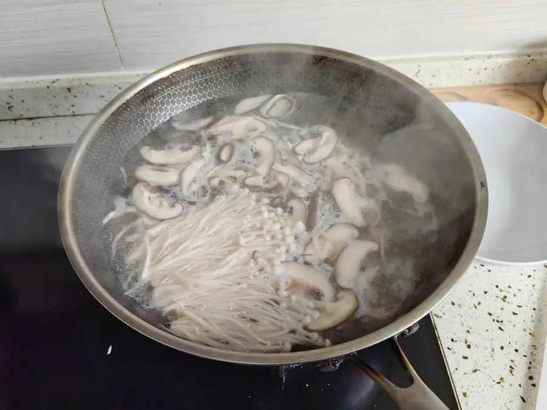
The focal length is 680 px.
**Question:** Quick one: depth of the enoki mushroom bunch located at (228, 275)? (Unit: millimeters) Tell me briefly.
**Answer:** Approximately 512 mm.

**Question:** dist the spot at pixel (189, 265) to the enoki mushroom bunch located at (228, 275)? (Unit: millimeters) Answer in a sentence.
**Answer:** They're about 32 mm apart.

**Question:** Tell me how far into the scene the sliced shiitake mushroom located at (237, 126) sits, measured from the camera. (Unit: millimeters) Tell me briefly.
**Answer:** 589 mm, roughly.

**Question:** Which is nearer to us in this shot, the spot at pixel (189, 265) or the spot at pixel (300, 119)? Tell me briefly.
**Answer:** Closer: the spot at pixel (189, 265)

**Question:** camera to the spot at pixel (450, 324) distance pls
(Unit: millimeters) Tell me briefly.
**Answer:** 522 mm, roughly.

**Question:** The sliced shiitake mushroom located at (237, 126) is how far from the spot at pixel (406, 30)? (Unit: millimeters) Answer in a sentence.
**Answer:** That's roughly 186 mm.

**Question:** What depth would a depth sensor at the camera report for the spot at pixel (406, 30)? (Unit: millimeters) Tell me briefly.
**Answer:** Close to 630 mm.

